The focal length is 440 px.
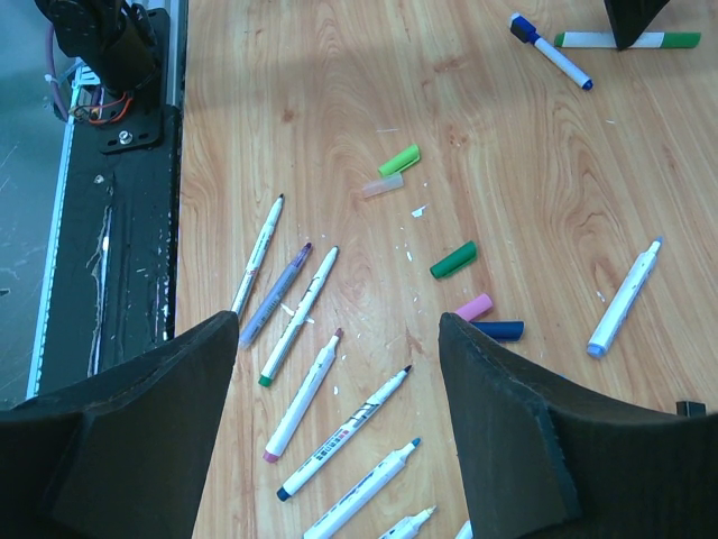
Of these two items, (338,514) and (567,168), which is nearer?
(338,514)

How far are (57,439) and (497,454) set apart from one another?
78 millimetres

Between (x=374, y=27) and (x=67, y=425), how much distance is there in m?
0.500

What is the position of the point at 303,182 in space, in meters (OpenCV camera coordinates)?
(-0.050, -0.080, 0.414)

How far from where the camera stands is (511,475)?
8.2 centimetres

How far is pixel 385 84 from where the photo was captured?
0.441 meters

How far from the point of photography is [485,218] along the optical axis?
373mm

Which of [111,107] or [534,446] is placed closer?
[534,446]

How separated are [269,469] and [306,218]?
0.211 m

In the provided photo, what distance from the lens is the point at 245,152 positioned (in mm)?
437

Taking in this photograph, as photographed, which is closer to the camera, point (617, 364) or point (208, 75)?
point (617, 364)

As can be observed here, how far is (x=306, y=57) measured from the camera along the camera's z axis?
470 mm

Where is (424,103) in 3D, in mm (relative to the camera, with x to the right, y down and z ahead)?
(67, -159, 425)

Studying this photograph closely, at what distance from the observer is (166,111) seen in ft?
1.536

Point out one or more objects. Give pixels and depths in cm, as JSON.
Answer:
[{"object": "black rail", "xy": [113, 225], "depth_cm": 42.8}, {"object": "lone white marker", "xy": [625, 297], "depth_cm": 32.6}]

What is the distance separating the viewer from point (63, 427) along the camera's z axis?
61mm

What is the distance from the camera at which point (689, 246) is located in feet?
1.114

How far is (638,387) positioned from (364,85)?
36.0cm
